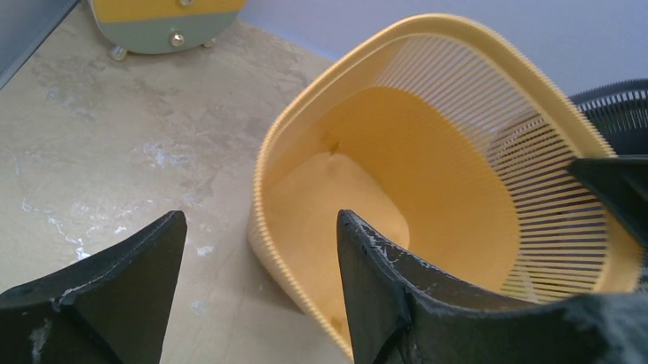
Would moving the gripper 40 cm in its pointing direction leave it still before the basket at pixel [433, 169]? Yes or no?
=> no
How far must the arm move sideways so the gripper is aligned with the basket at pixel [433, 169]?
=> About 17 cm right.
